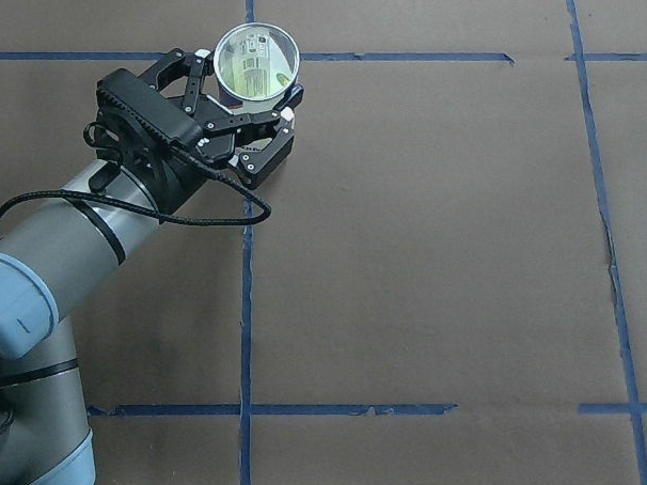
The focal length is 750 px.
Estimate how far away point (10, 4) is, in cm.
92.2
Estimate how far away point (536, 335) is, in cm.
78.7
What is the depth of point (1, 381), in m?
0.606
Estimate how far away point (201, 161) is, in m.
0.607
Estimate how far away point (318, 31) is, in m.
0.907
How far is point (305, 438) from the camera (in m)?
0.744
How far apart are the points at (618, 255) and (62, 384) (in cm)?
59.3
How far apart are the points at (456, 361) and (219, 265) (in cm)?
26.7
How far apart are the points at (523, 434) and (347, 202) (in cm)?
29.4
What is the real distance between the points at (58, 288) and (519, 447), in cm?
49.5
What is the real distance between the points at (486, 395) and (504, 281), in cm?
12.0
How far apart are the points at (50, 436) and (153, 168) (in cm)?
23.9
